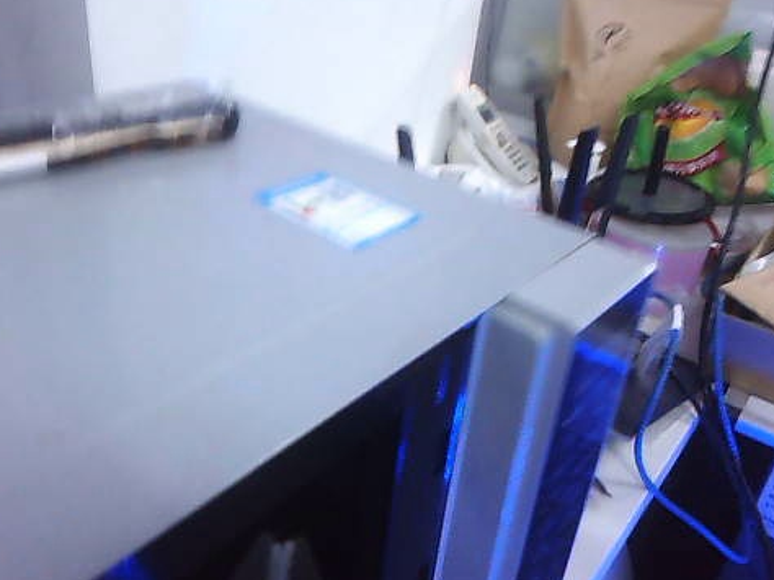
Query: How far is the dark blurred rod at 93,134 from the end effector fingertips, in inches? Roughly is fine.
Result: Approximately 12in.
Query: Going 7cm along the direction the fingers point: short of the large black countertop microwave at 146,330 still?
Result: Yes.
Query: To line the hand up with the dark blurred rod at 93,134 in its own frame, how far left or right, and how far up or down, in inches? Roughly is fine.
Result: 5in to the left, then 2in down.
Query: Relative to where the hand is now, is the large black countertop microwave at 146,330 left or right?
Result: Left.
